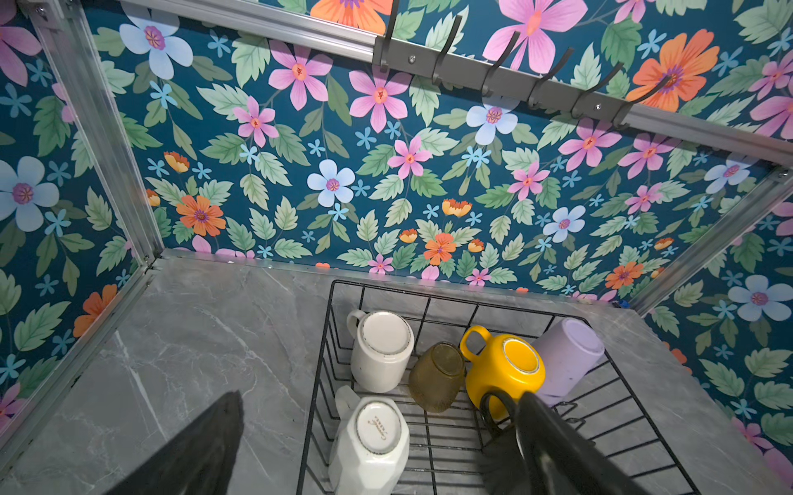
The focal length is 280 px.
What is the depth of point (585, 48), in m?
0.398
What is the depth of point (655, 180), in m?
0.541
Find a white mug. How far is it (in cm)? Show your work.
Location: (381, 331)
Endpoints: (352, 351), (411, 351)
Span in the image = 411 − 352 = 59 px
Real span ≈ 8.2 cm
Distance from the camera = focal length × real span ÷ span in the image = 280 × 8.2 ÷ 59 = 38.9 cm
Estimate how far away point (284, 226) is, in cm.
56.8
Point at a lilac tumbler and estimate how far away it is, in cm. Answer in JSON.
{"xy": [568, 346], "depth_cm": 38.2}
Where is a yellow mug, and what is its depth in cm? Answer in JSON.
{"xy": [508, 366], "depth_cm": 36.6}
